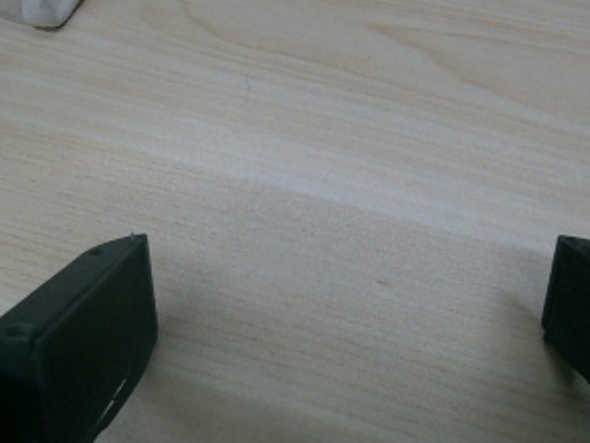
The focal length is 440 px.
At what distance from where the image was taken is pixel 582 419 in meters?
0.09

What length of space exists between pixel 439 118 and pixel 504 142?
0.02 meters

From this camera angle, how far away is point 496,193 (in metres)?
0.12

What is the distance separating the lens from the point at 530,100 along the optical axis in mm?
132

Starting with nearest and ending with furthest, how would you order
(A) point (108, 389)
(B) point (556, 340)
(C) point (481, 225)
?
(A) point (108, 389) < (B) point (556, 340) < (C) point (481, 225)

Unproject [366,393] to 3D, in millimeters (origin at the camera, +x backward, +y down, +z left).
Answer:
(-94, 37, -16)

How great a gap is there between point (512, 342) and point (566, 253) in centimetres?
2.7

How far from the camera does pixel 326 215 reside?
0.11 m

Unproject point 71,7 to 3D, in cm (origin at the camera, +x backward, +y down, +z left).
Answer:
(-15.1, -7.3, 7.6)

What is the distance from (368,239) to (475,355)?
0.04 metres

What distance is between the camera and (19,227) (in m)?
0.11

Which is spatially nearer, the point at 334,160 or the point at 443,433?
the point at 443,433

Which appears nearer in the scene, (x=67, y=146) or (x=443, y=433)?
(x=443, y=433)

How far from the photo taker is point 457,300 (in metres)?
0.10

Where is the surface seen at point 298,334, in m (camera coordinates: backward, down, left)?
(-0.100, 0.026, -0.001)

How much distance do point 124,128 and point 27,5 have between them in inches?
2.48

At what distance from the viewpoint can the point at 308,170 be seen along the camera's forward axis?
0.397 feet

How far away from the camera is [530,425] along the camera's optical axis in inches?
3.52

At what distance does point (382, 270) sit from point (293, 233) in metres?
0.02

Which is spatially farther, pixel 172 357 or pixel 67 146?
pixel 67 146

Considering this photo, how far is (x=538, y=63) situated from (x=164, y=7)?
0.13 metres

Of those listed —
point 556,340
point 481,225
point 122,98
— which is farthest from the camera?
point 122,98

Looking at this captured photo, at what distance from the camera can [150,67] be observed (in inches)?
5.53
